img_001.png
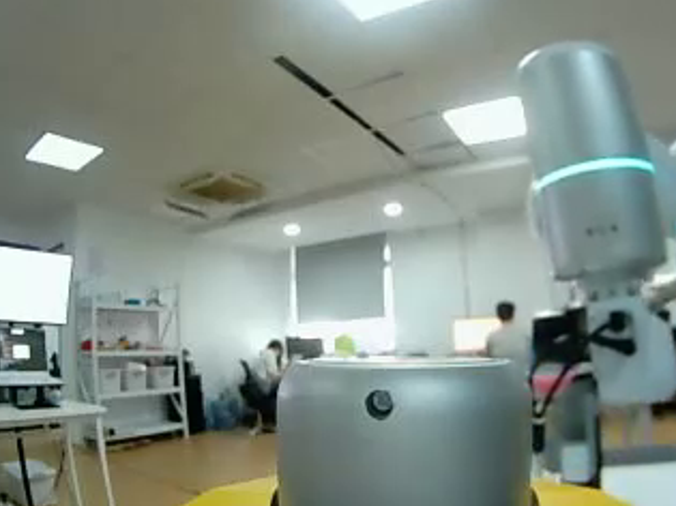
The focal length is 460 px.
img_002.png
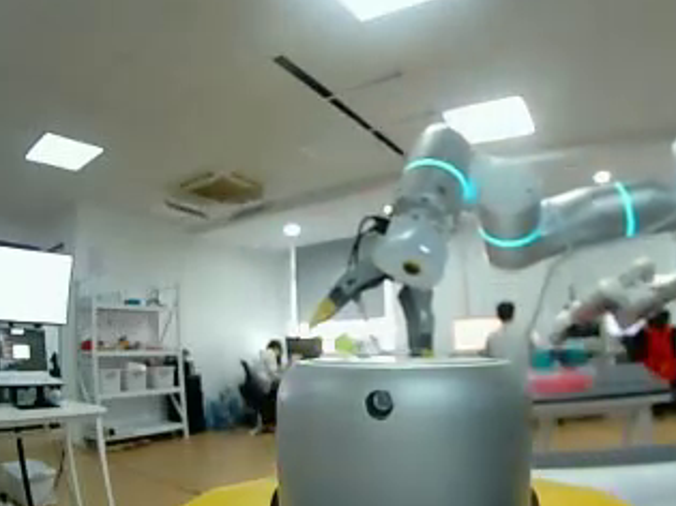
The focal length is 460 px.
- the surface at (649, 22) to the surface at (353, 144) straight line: 2.50 metres.
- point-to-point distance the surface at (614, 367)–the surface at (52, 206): 5.59 metres.
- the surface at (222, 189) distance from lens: 4.57 metres.
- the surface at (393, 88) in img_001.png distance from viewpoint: 2.94 metres.
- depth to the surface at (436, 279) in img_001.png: 5.28 metres.
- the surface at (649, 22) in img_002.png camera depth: 1.90 metres.
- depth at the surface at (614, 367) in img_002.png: 2.09 metres.
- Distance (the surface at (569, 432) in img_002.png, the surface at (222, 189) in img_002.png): 3.98 metres.
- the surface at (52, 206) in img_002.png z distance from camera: 4.56 metres.
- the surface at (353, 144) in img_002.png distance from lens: 3.78 metres.
